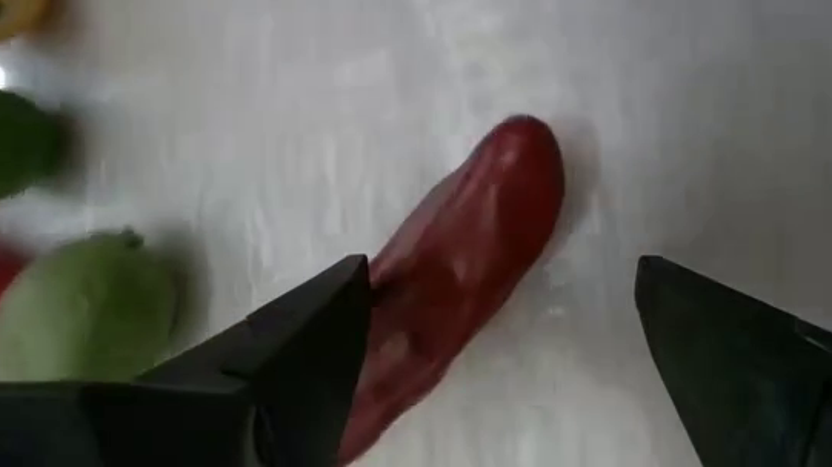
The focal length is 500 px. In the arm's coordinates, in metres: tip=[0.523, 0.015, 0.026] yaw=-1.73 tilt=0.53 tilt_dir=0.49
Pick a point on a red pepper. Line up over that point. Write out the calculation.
Red pepper: at (469, 252)
Spot straight below the gripper: (505, 281)
Offset right in the picture ≈ -0.007 m
Offset up in the picture ≈ 0.006 m
Picture right, in the arm's axes = (cos(yaw), sin(yaw)) = (cos(-1.73), sin(-1.73)) = (-0.159, -0.987)
Picture up, in the arm's axes = (-sin(yaw), cos(yaw)) = (0.987, -0.159)
Move = offset right × picture right + offset up × picture up = -0.007 × (-0.159, -0.987) + 0.006 × (0.987, -0.159) = (0.007, 0.006) m
New position = tip + move = (0.523, 0.015) + (0.007, 0.006) = (0.530, 0.021) m
Length of the move = √(0.007² + 0.006²) = 0.009 m
Already lined up (within 0.02 m)? 0.009 < 0.02, so yes
